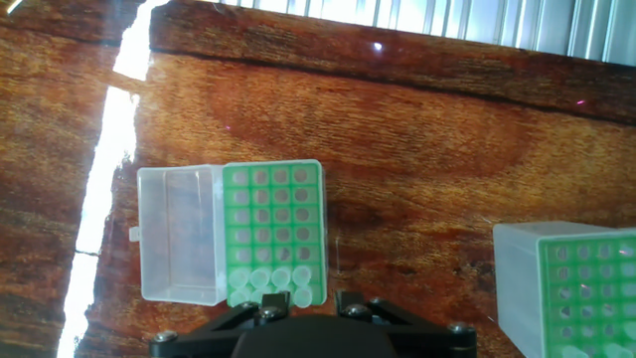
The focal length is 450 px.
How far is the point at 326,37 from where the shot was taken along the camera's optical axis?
1.704 ft

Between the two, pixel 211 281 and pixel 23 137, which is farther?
pixel 23 137

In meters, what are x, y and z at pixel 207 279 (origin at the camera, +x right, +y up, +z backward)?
(-0.120, -0.111, -0.475)

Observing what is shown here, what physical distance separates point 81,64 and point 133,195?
0.17 m

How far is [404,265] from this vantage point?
0.52 metres

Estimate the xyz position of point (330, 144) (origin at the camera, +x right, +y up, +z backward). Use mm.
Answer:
(11, 35, -520)

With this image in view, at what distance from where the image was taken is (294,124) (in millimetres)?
521

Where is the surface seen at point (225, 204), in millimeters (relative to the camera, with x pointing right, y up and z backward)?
(-83, -25, -388)

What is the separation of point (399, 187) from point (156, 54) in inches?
12.72

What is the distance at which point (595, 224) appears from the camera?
51.1 centimetres

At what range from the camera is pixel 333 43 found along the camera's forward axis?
519 millimetres

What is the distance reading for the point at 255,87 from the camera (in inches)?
20.56

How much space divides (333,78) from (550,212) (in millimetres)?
290

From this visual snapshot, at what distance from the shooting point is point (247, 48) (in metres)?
0.52

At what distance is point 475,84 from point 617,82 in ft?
0.52

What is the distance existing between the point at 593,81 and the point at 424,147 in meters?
0.20

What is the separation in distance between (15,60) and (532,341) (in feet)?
2.08

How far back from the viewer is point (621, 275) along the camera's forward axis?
0.38 m

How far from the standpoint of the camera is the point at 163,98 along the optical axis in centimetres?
52.6

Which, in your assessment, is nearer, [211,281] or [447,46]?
[211,281]
